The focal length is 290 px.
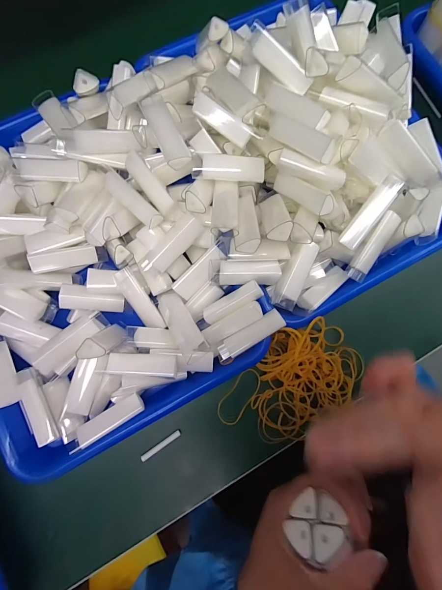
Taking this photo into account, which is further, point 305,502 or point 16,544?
point 16,544

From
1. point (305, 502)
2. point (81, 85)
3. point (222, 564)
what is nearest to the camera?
point (305, 502)

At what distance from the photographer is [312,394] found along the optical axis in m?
0.269

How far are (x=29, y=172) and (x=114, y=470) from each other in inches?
12.85

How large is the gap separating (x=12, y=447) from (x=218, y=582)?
19.5 cm

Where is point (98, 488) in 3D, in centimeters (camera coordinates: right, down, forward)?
(-13.3, 21.1, 31.2)

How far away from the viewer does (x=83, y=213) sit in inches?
9.83

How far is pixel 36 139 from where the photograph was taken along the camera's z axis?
28.7cm

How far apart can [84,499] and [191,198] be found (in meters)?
0.321

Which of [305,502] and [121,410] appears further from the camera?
[121,410]

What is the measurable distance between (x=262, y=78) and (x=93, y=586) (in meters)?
0.735

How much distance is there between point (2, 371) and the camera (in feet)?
0.800

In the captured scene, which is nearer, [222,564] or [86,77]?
[222,564]

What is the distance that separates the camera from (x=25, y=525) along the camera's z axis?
25.3 cm

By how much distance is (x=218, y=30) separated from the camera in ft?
0.872

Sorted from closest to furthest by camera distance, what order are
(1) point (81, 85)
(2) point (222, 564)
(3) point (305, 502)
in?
1. (3) point (305, 502)
2. (2) point (222, 564)
3. (1) point (81, 85)

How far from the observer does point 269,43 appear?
8.96 inches

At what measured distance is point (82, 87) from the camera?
25.4cm

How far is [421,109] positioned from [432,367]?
169.7 cm

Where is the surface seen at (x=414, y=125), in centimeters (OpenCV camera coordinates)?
(18.6, -16.3, 27.5)

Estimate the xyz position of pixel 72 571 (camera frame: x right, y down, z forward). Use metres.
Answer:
(-0.137, 0.256, 0.265)

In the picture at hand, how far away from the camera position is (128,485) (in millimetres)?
335

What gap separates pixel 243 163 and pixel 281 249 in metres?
0.084
